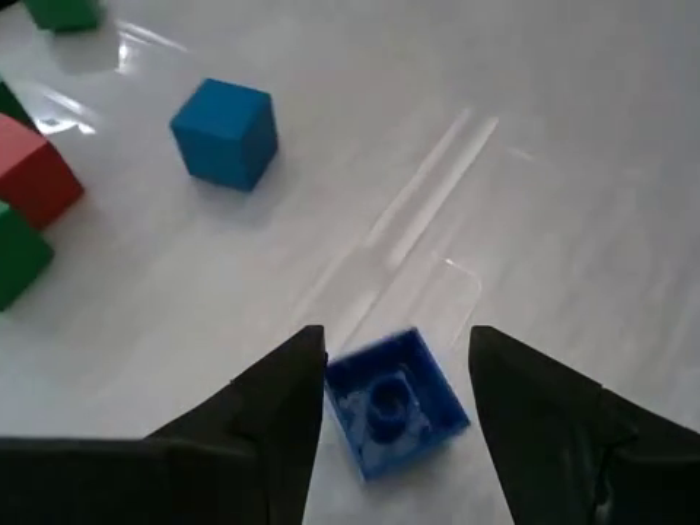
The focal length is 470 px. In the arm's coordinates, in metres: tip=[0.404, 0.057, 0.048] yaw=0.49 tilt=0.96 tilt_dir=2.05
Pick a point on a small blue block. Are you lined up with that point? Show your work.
Small blue block: pixel (393, 404)
Going straight down, the gripper lands at: (373, 404)
Gap right in the image: about 0.006 m
Gap up in the image: about 0.001 m
Image right, in the arm's axes = (cos(yaw), sin(yaw)) = (cos(0.49), sin(0.49)) = (0.882, 0.471)
Image up, in the arm's axes = (-sin(yaw), cos(yaw)) = (-0.471, 0.882)
Move = gap right * image right + gap up * image up = 0.006 * (0.882, 0.471) + 0.001 * (-0.471, 0.882) = (0.005, 0.004) m
New position = tip + move = (0.404, 0.057) + (0.005, 0.004) = (0.409, 0.061) m
Distance to move = sqrt(0.005^2 + 0.004^2) = 0.006 m
Lined up (within 0.02 m)? 0.006 < 0.02, so yes
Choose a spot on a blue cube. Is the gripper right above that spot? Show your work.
Blue cube: pixel (222, 133)
Going straight down, the gripper lands at: (373, 404)
Gap right in the image: about -0.053 m
Gap up in the image: about 0.094 m
Image right, in the arm's axes = (cos(yaw), sin(yaw)) = (cos(0.49), sin(0.49)) = (0.882, 0.471)
Image up, in the arm's axes = (-sin(yaw), cos(yaw)) = (-0.471, 0.882)
Move = gap right * image right + gap up * image up = -0.053 * (0.882, 0.471) + 0.094 * (-0.471, 0.882) = (-0.091, 0.058) m
New position = tip + move = (0.404, 0.057) + (-0.091, 0.058) = (0.313, 0.115) m
Distance to move = sqrt((-0.091)^2 + 0.058^2) = 0.108 m
Lined up (within 0.02 m)? 0.108 >= 0.02, so no
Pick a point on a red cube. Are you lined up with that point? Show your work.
Red cube: pixel (16, 164)
Going straight down, the gripper lands at: (373, 404)
Gap right in the image: about -0.128 m
Gap up in the image: about 0.082 m
Image right, in the arm's axes = (cos(yaw), sin(yaw)) = (cos(0.49), sin(0.49)) = (0.882, 0.471)
Image up, in the arm's axes = (-sin(yaw), cos(yaw)) = (-0.471, 0.882)
Move = gap right * image right + gap up * image up = -0.128 * (0.882, 0.471) + 0.082 * (-0.471, 0.882) = (-0.152, 0.012) m
New position = tip + move = (0.404, 0.057) + (-0.152, 0.012) = (0.252, 0.069) m
Distance to move = sqrt((-0.152)^2 + 0.012^2) = 0.152 m
Lined up (within 0.02 m)? 0.152 >= 0.02, so no
